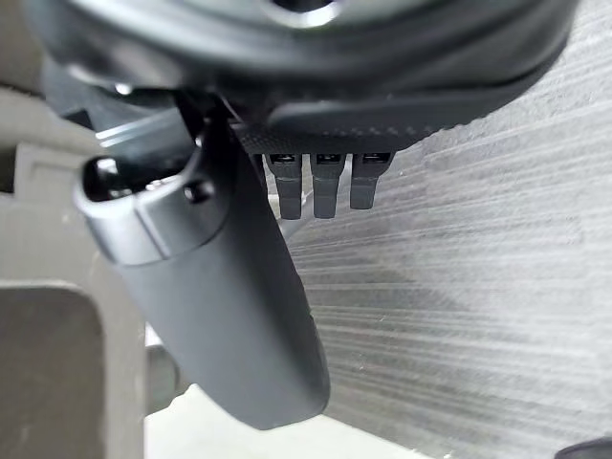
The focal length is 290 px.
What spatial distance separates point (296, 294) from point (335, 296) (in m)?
0.769

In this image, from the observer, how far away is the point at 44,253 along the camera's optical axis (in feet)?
0.538

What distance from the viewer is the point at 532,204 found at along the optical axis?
53.0 cm

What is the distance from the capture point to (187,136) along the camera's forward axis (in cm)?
4.7

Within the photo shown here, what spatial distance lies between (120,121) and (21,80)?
0.189m

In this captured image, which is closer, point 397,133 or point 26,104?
point 397,133

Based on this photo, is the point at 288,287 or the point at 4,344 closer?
the point at 288,287

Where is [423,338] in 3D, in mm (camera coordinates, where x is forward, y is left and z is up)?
(654, -256, -239)

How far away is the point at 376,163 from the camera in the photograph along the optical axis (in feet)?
0.363

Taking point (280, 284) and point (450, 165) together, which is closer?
point (280, 284)

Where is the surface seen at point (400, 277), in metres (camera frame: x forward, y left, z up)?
(0.694, -0.216, -0.108)

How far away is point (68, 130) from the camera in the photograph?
0.565 ft

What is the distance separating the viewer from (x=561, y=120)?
1.657ft

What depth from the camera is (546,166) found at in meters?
0.518

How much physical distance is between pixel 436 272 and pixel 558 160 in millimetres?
300

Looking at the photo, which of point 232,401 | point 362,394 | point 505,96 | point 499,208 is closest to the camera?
point 505,96

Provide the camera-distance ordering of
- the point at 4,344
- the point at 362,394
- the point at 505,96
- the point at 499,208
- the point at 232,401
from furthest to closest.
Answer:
the point at 362,394, the point at 499,208, the point at 4,344, the point at 232,401, the point at 505,96

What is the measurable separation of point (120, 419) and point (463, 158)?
677mm

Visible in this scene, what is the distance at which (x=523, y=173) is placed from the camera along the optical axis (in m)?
0.540

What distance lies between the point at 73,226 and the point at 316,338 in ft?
0.568

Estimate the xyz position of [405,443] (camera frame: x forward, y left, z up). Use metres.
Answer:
(0.669, -0.223, -0.490)

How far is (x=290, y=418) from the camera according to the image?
0.276ft

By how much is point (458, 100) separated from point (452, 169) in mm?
650
